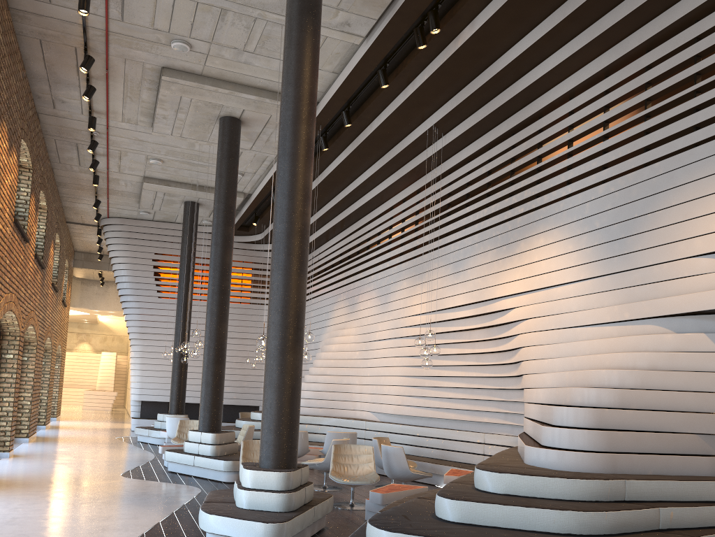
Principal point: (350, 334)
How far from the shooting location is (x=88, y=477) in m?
9.21

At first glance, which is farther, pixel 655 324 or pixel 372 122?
pixel 372 122

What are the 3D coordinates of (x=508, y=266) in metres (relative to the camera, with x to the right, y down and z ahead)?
(2.17, -0.94, 8.44)

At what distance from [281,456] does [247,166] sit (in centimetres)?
883

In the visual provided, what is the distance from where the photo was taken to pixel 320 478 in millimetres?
10337

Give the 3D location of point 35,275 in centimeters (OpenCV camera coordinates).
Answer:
(-645, -122, 1263)

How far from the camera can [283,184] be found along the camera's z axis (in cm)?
612

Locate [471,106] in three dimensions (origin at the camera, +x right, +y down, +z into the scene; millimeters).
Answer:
(1729, -3253, 8774)

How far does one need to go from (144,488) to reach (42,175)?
24.2 feet

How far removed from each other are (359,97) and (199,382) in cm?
1093

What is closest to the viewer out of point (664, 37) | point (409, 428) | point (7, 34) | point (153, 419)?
point (664, 37)

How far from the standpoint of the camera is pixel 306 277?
6.15m

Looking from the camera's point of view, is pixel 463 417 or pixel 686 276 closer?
pixel 686 276

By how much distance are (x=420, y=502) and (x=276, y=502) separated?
1.31m

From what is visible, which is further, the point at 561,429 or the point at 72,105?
the point at 72,105

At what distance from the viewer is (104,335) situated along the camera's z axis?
36826 millimetres

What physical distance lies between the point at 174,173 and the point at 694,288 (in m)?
11.3

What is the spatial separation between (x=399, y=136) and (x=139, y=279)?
10.4 metres

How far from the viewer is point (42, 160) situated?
40.2 feet

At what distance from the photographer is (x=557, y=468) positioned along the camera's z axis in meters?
5.13

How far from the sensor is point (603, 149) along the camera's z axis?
274 inches

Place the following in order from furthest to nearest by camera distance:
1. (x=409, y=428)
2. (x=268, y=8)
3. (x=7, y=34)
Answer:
(x=409, y=428) > (x=7, y=34) > (x=268, y=8)

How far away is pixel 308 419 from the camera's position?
13143 mm
